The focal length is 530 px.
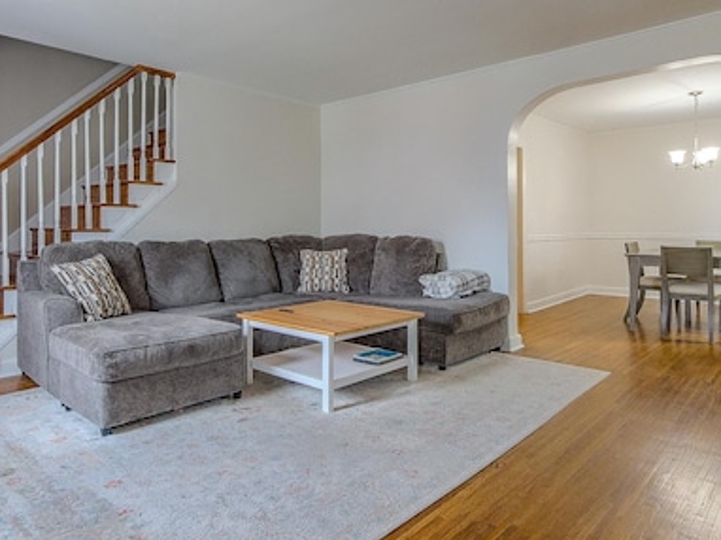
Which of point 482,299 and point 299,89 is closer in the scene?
point 482,299

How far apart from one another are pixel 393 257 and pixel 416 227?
0.50m

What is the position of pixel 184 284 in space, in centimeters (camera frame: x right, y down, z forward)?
(-146, 11, 421)

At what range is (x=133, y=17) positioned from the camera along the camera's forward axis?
335 centimetres

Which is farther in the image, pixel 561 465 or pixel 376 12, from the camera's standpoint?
pixel 376 12

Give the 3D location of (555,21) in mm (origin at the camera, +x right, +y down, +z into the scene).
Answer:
(1314, -1706, 3669)

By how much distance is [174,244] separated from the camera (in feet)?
14.2

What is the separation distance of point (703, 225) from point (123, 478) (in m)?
7.95

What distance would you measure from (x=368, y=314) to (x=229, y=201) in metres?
2.25

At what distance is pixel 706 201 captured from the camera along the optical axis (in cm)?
758

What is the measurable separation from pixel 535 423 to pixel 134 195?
3.59 m

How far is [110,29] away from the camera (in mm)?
3549

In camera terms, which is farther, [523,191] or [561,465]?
[523,191]

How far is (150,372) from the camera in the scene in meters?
2.74

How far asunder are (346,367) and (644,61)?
306 centimetres

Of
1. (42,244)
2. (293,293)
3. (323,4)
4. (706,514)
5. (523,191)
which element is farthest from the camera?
(523,191)

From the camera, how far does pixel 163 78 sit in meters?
4.73

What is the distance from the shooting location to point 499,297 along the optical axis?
4.57m

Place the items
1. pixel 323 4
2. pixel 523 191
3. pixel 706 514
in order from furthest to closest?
pixel 523 191 → pixel 323 4 → pixel 706 514

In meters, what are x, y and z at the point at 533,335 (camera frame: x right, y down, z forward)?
(1.67, 0.63, 5.46)

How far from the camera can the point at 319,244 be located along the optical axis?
18.3 feet

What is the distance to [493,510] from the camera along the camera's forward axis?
2.13 m

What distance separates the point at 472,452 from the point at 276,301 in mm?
2296
